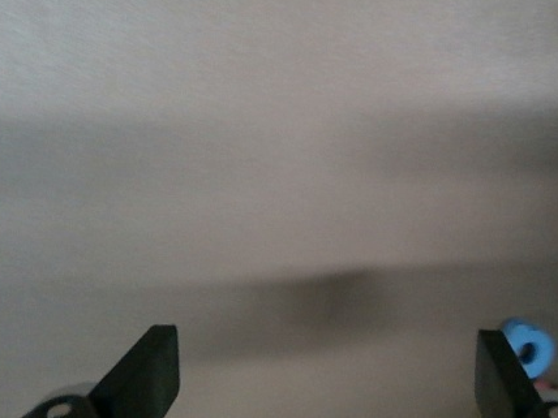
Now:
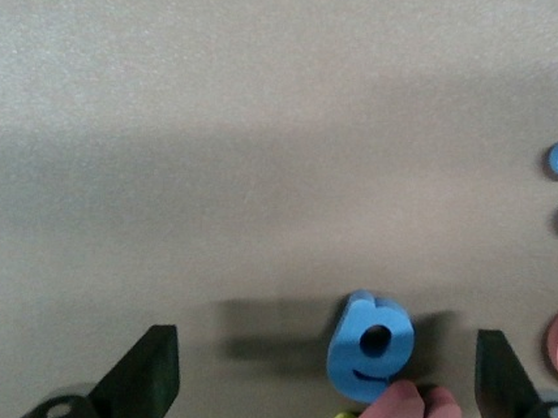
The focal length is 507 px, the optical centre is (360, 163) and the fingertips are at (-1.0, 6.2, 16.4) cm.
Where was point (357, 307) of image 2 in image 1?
[517, 330]
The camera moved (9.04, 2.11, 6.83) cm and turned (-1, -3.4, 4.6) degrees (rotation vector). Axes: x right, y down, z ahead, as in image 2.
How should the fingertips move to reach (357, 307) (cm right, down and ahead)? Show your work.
Same point in image 1: (517, 330)
Lens distortion: small
Without the rotation = (517, 330) rotated by (1, 3.4, -4.6) degrees = (563, 309)
Parallax in x = 563 - 357 = 206 px
Pixels from centre = 563 - 360 = 203 px
Depth = (focal length * move right - pixels from centre * move ahead) / parallax = (507 * 9.04 - 203 * 6.83) / 206 = (4583.28 - 1386.49) / 206 = 3196.79 / 206 = 15.5 cm
Right of the camera = (x - centre x) * depth / focal length = (357 - 360) * 15.5 / 507 = -0.1 cm
Down from the camera = (y - centre y) * depth / focal length = (307 - 163) * 15.5 / 507 = 4.4 cm
Offset = (right, down, depth) - fingertips = (-0.1, 4.4, 15.5) - (-1.0, 6.2, 16.4) = (0.9, -1.8, -0.9) cm
Would closing now pinch that exact spot? no
